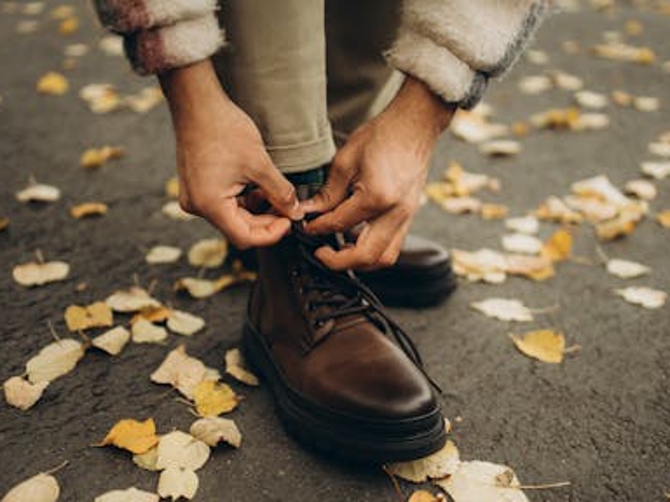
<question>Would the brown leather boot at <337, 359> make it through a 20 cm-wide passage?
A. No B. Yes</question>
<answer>B</answer>
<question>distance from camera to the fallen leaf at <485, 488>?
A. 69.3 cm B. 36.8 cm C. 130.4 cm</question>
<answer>A</answer>
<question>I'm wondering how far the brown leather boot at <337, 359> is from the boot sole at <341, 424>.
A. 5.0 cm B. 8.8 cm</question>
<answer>A</answer>
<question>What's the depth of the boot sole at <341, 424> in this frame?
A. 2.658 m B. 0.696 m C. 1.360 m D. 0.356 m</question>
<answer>B</answer>
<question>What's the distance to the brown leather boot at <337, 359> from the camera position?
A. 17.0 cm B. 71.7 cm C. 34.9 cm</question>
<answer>B</answer>
